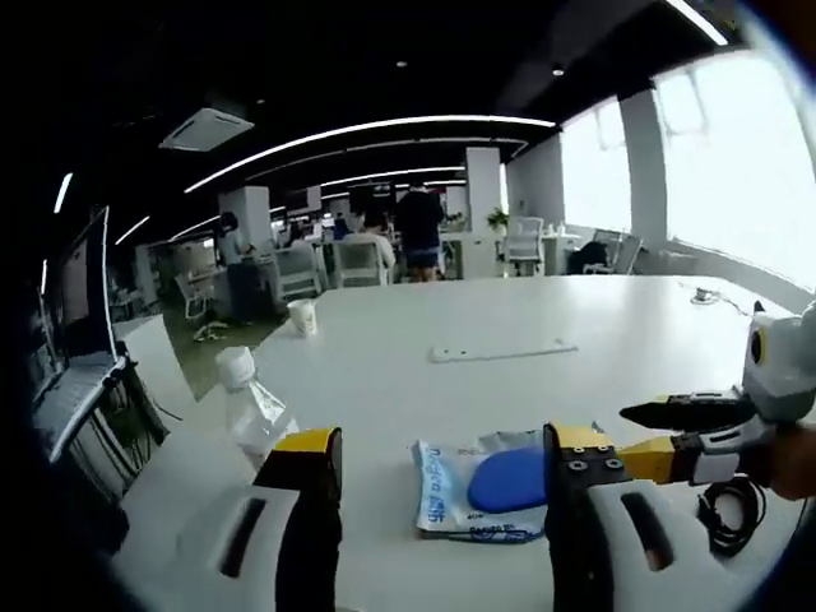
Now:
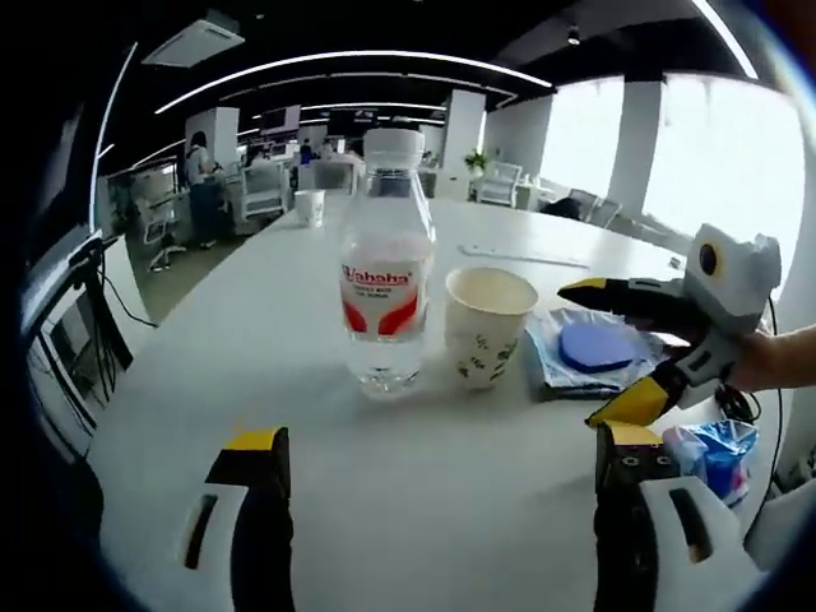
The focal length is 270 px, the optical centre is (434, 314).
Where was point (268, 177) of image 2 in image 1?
[300, 258]
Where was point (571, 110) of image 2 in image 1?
[578, 145]
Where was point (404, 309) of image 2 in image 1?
hidden
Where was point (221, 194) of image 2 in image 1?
[257, 275]
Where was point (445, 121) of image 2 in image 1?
[466, 181]
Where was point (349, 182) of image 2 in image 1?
[375, 261]
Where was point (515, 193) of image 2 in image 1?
[542, 246]
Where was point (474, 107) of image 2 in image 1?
[490, 162]
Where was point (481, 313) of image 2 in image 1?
hidden
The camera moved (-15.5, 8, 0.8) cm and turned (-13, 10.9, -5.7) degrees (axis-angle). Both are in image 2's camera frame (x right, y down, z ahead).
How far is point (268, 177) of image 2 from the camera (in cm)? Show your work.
Same point in image 1: (300, 258)
Lens distortion: too large to triangulate
Depth by eye ≈ 205.5 cm
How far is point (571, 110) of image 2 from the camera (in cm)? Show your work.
Same point in image 1: (578, 145)
Lens distortion: too large to triangulate
Depth by eye ≈ 280.5 cm
